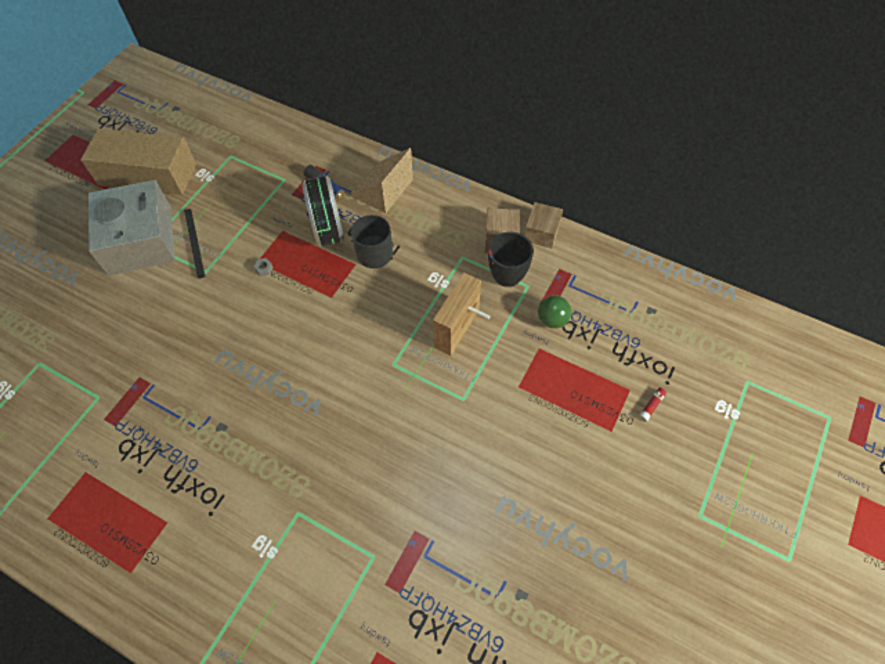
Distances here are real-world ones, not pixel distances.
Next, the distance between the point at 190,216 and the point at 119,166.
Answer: 11 cm
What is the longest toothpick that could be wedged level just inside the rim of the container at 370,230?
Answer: 5 cm
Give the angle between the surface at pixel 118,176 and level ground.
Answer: 90°
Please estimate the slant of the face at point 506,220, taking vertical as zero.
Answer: 90°
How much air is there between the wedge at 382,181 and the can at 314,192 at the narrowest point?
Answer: 3 cm
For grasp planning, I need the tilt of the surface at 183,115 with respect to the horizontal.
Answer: 0°
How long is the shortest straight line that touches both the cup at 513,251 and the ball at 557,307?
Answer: 4 cm
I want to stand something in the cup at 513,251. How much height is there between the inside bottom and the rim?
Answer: 5 cm
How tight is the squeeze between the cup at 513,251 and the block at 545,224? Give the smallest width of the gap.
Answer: 3 cm
